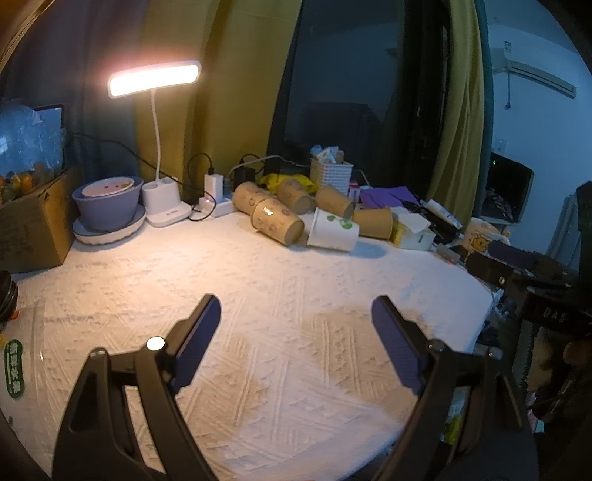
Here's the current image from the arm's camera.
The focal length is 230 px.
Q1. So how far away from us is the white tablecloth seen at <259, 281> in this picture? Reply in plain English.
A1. Looks like 32.0 centimetres.

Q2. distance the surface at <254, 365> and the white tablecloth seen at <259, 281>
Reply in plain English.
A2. About 13.7 centimetres.

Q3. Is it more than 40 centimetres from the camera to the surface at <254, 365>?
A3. No.

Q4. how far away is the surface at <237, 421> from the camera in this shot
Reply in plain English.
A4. Somewhere near 14.3 centimetres.

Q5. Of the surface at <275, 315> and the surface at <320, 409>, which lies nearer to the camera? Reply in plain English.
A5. The surface at <320, 409> sits closer.

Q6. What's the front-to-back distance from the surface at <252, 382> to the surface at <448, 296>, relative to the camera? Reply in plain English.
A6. By about 13.6 centimetres.

